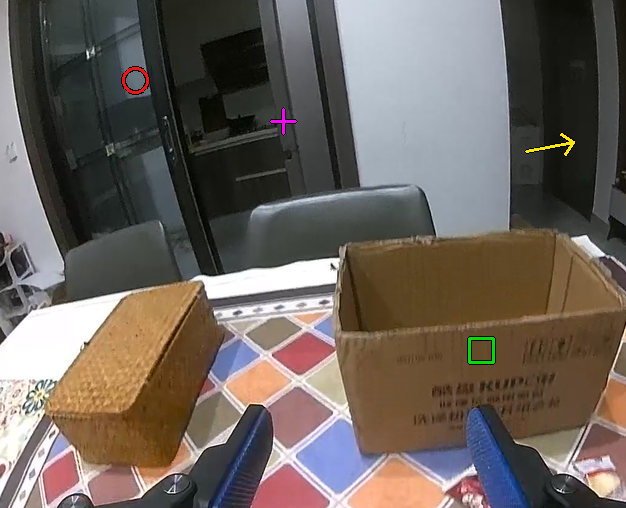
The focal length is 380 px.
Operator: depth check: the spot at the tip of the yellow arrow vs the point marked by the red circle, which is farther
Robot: spot at the tip of the yellow arrow
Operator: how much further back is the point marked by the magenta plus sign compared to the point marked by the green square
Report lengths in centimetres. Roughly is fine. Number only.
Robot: 137
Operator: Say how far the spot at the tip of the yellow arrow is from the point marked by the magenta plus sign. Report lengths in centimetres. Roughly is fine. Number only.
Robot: 241
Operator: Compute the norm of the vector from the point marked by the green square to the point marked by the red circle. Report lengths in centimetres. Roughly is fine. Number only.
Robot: 174
